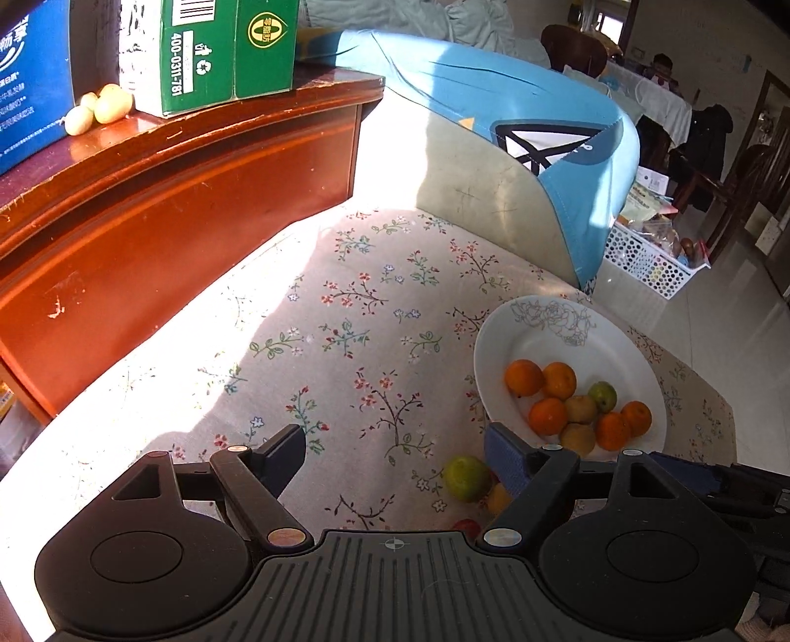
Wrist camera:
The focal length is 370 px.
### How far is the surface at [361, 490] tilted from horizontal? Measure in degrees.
0°

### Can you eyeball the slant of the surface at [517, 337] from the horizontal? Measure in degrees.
15°

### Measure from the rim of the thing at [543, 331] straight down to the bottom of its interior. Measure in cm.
1.1 cm

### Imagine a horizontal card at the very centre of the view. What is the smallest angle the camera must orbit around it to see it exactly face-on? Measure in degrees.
43°

